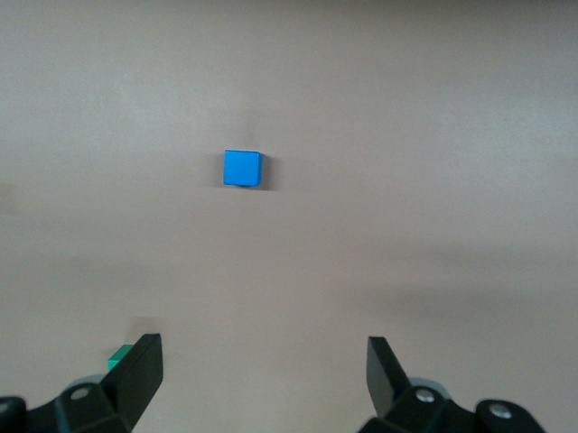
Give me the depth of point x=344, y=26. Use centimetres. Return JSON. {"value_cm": 50.5}
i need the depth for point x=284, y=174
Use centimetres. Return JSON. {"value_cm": 54.1}
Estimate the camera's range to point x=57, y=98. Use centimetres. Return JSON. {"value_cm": 54.1}
